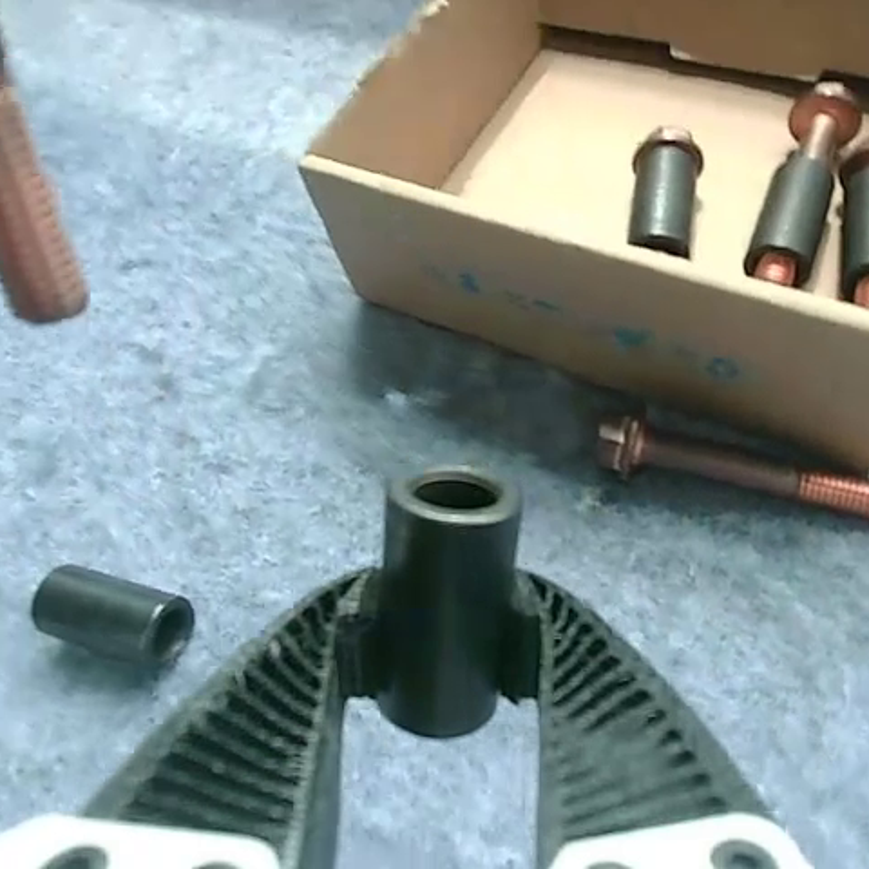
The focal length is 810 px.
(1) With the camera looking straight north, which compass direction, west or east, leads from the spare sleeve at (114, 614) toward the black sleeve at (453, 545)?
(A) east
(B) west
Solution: A
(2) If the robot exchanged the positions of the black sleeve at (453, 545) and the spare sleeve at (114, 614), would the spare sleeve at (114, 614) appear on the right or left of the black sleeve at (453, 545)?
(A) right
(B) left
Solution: A
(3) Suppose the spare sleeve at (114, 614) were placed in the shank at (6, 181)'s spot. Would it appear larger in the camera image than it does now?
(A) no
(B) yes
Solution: B
